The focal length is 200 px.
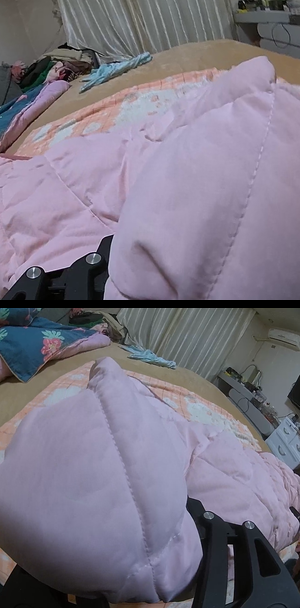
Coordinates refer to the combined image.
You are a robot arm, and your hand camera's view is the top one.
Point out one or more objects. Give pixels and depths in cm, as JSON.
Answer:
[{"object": "curtains", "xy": [132, 5], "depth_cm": 213.8}]

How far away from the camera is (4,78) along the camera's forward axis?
1676 millimetres

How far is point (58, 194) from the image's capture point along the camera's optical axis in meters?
0.155

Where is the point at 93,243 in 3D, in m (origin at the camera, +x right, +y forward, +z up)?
(-0.036, 0.111, -0.056)

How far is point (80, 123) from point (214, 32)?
8.283 feet

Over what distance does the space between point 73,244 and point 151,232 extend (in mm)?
81

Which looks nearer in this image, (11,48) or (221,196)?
(221,196)

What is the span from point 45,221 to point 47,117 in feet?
3.248

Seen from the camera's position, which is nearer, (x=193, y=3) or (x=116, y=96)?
(x=116, y=96)

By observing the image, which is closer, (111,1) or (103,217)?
(103,217)

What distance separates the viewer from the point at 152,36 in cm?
242.5

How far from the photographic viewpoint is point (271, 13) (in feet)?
4.650

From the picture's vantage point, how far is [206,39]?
2.398 m

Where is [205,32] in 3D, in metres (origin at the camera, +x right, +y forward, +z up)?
(0.711, 2.348, 1.622)

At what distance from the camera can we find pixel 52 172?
0.189m

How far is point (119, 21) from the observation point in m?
2.272

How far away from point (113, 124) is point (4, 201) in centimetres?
41.5

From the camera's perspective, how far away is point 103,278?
64 millimetres
